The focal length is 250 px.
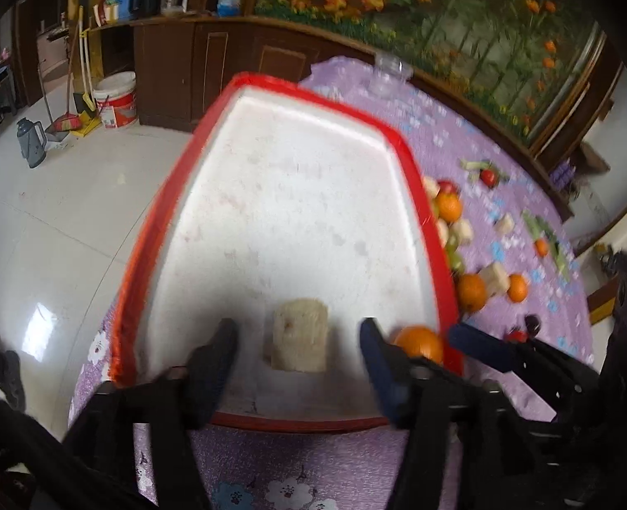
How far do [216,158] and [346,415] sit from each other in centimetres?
20.7

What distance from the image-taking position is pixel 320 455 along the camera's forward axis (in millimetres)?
113

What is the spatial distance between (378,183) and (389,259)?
8.8 centimetres

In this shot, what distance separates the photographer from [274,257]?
162 millimetres

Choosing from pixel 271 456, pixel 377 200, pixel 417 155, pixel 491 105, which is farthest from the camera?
pixel 491 105

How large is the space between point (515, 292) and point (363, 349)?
243 mm

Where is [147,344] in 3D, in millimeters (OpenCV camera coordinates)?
(-87, 48, 108)

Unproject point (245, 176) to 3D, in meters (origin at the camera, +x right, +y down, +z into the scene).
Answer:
(-0.052, -0.061, 0.187)

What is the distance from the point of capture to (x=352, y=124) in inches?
10.61

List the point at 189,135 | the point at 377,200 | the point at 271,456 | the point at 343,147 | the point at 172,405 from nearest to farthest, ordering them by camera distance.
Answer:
the point at 172,405 < the point at 271,456 < the point at 377,200 < the point at 343,147 < the point at 189,135

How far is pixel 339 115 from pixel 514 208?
0.400m

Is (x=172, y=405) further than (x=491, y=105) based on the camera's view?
No

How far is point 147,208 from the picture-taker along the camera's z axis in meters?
0.983

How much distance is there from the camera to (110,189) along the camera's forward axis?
95.4 centimetres

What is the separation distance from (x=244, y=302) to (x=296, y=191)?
0.324ft

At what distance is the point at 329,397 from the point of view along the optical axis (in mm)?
131

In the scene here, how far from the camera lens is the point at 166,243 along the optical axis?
0.135m

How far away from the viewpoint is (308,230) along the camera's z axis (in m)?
0.183

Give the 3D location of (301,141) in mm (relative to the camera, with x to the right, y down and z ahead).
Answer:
(-10, -112, 233)

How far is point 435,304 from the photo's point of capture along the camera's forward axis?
0.600 feet

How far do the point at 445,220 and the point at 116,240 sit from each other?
1167mm

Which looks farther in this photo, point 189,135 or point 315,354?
point 189,135

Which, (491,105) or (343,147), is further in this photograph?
(491,105)
